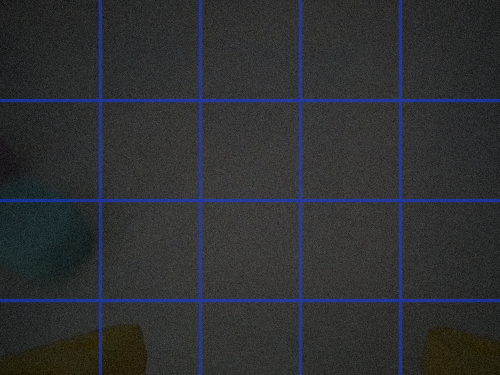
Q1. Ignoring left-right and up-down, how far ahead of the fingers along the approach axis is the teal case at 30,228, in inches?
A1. 3.5

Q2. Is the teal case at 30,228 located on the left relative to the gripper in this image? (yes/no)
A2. Yes

